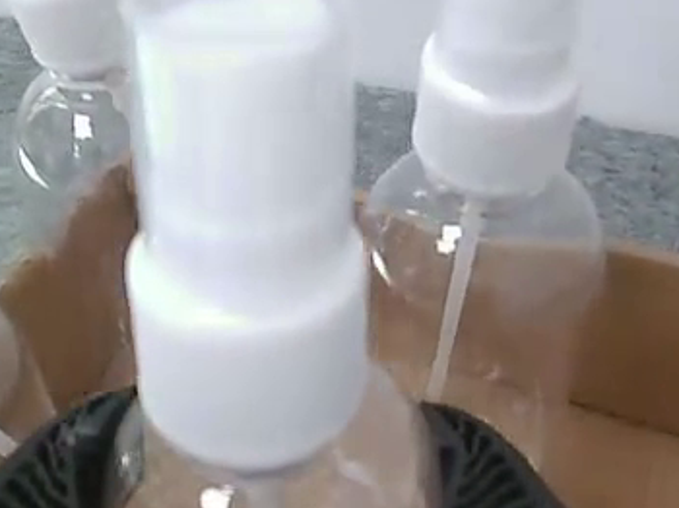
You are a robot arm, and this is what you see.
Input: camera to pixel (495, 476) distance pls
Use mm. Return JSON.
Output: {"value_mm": 111}
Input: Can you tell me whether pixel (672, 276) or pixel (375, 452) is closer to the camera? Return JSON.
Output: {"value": "pixel (375, 452)"}
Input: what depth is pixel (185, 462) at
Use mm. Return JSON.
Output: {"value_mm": 109}
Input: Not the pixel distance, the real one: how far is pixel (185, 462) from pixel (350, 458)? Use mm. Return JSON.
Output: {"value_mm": 21}
